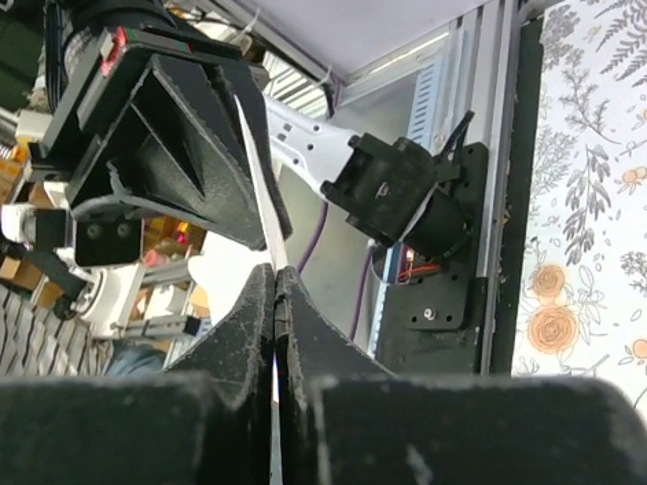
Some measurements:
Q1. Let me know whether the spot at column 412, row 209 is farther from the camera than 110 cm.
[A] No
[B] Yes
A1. [A] No

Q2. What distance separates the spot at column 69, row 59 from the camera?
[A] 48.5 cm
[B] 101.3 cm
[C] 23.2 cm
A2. [C] 23.2 cm

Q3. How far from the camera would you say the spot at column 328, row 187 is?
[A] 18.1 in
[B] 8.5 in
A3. [A] 18.1 in

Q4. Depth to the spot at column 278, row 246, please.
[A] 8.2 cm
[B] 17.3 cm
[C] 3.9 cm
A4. [B] 17.3 cm

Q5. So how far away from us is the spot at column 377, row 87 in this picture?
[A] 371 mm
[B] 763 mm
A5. [B] 763 mm

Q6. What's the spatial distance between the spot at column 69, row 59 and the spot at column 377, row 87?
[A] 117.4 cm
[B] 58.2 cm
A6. [B] 58.2 cm

